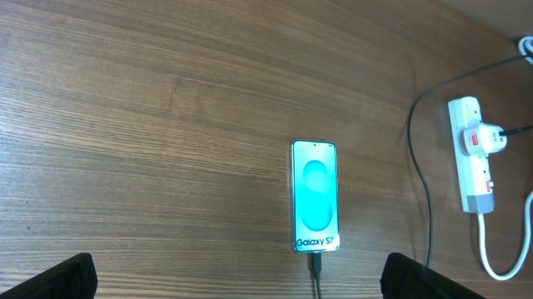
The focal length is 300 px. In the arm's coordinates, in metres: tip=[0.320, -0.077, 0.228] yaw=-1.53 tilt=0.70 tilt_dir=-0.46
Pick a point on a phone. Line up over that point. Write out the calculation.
Phone: pixel (315, 167)
Where the gripper would land: (155, 225)
Error right in the image ≈ 0.203 m
Error up in the image ≈ 0.076 m
Image right, in the arm's axes = (cos(yaw), sin(yaw)) = (cos(-1.53), sin(-1.53)) = (0.041, -0.999)
Image up, in the arm's axes = (-sin(yaw), cos(yaw)) = (0.999, 0.041)
Move = error right · image right + error up · image up = 0.203 · (0.041, -0.999) + 0.076 · (0.999, 0.041) = (0.084, -0.200) m
Target = tip + move = (0.320, -0.077) + (0.084, -0.200) = (0.404, -0.277) m
Distance to move = √(0.084² + (-0.200)²) = 0.217 m
Lined up before the move (within 0.02 m)? 0.217 ≥ 0.02, so no
